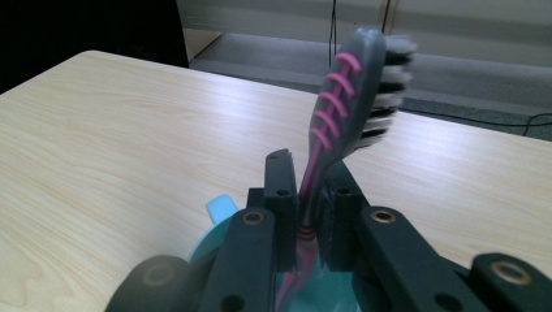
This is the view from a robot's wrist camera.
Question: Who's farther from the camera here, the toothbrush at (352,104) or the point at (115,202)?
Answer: point at (115,202)

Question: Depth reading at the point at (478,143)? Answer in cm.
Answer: 32.3

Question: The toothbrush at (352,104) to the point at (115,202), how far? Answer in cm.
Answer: 30.5

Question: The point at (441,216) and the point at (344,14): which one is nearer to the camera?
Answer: point at (441,216)

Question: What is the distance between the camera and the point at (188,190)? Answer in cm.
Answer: 30.5

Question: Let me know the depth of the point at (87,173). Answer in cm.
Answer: 33.3

